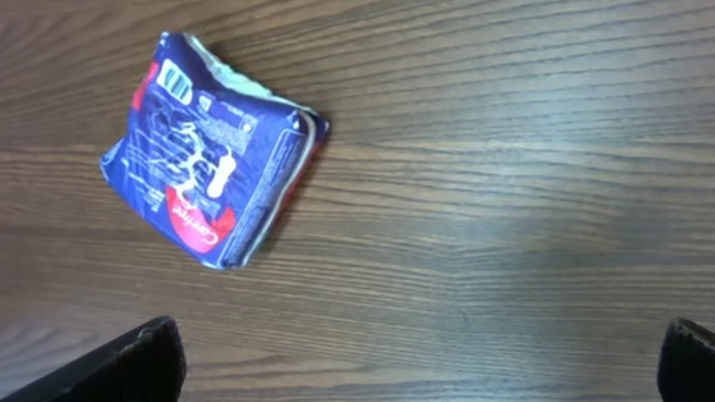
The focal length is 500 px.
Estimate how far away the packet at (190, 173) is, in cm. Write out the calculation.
True span ≈ 12.5 cm
Edges: (157, 227), (249, 78)
Apparent span = √((249 - 157)² + (227 - 78)²) = 175 px
Distance = focal length × true span / apparent span = 500 × 12.5 / 175 = 35.7 cm
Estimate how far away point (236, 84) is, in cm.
35.3
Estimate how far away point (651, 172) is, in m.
0.32
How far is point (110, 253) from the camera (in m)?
0.43
